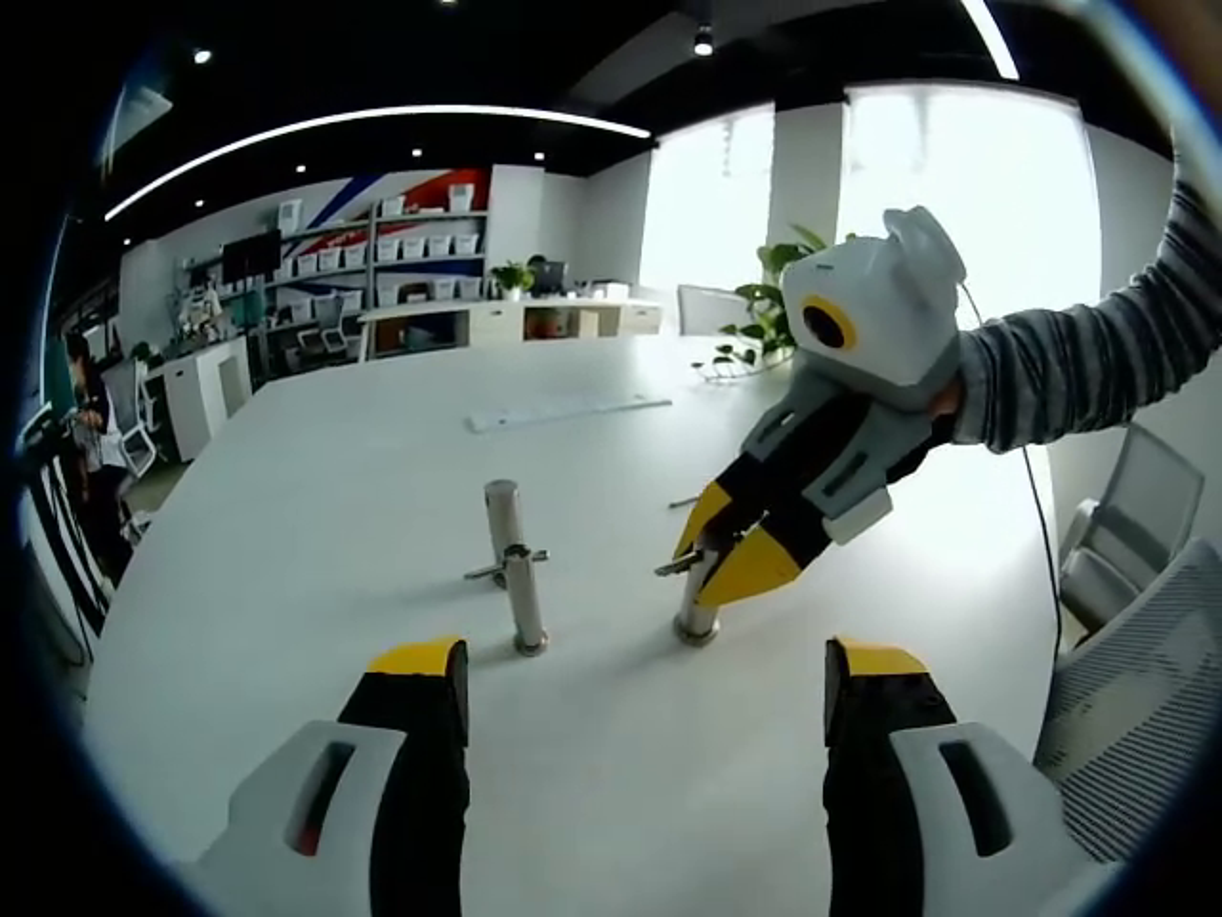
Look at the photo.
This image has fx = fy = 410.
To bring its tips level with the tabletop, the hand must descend 7 cm.
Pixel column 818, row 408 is 13 cm above the tabletop.
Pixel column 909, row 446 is 13 cm above the tabletop.
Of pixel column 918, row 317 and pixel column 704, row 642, pixel column 704, row 642 is lower.
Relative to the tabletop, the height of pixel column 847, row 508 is 10 cm.
